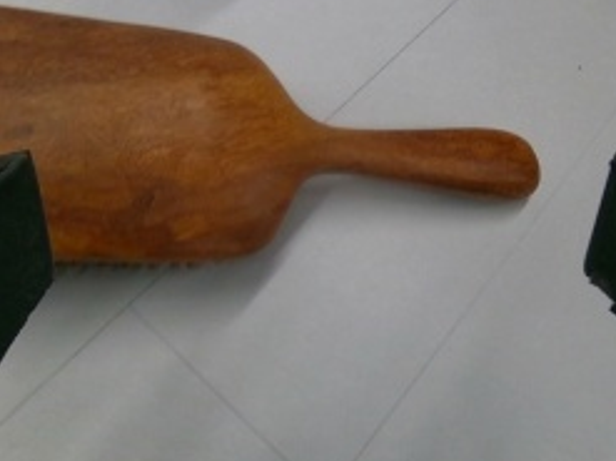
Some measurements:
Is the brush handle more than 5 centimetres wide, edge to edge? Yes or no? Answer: no
